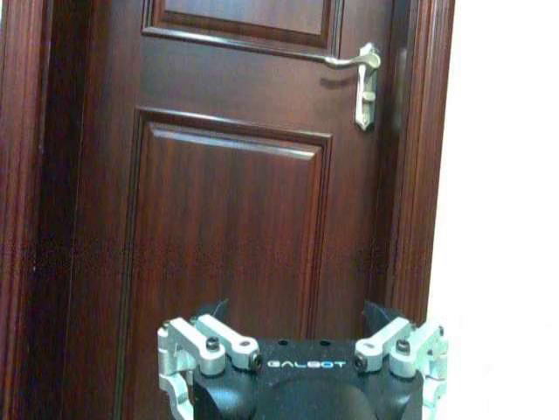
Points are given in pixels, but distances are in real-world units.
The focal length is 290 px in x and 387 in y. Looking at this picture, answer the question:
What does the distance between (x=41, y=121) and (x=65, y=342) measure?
1.196 feet

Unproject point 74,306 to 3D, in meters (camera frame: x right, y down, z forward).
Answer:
(-0.476, 0.160, 0.631)

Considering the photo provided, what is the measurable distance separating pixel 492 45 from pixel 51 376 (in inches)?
41.38

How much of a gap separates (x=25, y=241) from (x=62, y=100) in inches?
8.64

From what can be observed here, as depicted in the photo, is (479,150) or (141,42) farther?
(141,42)

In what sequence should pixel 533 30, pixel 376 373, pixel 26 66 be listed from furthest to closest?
pixel 533 30
pixel 26 66
pixel 376 373

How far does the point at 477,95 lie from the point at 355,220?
0.303 metres

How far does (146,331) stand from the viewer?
0.643 meters

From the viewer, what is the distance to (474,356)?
1.815 ft

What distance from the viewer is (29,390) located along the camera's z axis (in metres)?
0.552

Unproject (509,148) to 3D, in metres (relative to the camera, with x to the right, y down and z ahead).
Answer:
(0.449, -0.096, 0.560)

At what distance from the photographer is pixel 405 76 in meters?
0.563

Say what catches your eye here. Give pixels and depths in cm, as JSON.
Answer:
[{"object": "silver handle", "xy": [362, 80], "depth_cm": 63.7}]

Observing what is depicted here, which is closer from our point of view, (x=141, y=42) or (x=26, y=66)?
(x=26, y=66)

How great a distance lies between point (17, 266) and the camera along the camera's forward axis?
1.697 feet

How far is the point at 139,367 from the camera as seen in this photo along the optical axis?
0.643 m

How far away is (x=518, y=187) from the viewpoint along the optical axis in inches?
22.02

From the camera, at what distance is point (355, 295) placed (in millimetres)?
648
